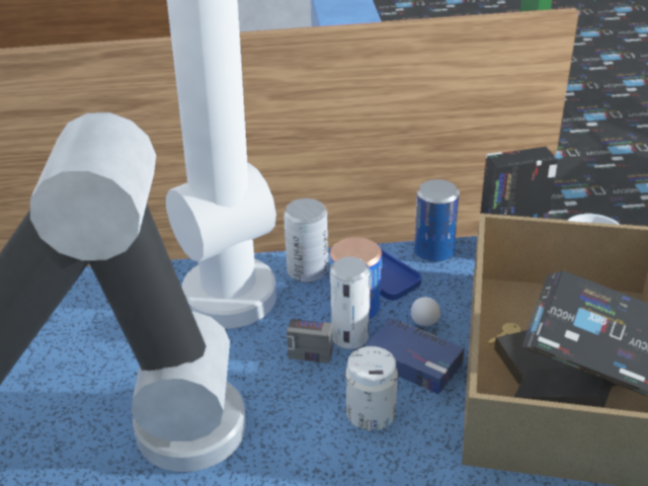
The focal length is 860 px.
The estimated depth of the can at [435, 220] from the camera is 4.4 ft.
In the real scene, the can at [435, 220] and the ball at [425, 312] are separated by 0.6 ft, point to point.
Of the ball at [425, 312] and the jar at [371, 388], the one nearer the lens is the jar.
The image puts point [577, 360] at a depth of 3.3 ft.
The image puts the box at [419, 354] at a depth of 3.9 ft.
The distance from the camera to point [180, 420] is 3.4 ft.
